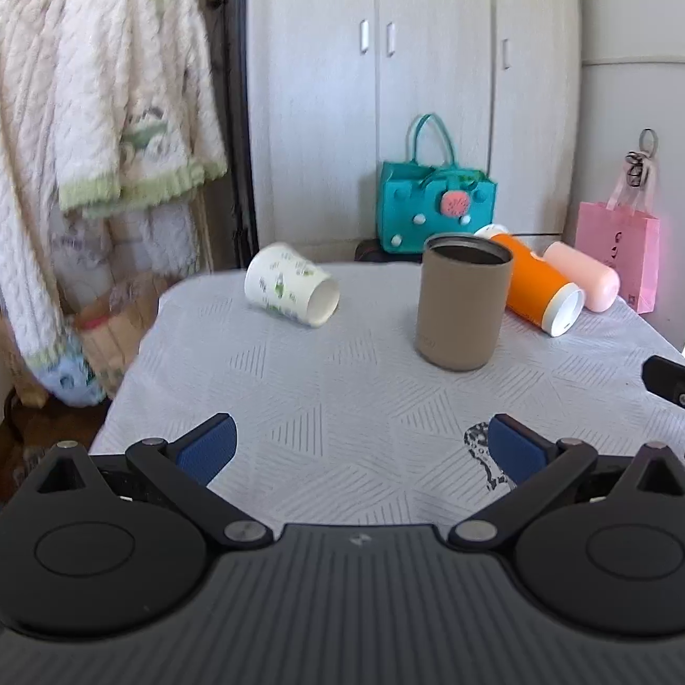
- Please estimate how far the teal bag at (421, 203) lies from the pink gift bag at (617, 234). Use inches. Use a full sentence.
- Between the teal bag at (421, 203) and the pink gift bag at (617, 234), the distance is 22.4 inches.
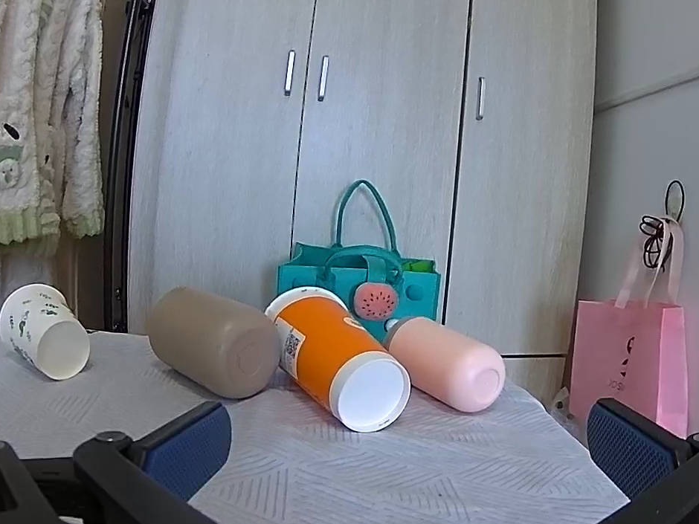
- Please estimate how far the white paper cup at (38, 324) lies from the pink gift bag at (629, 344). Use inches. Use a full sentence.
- Between the white paper cup at (38, 324) and the pink gift bag at (629, 344), the distance is 37.5 inches.
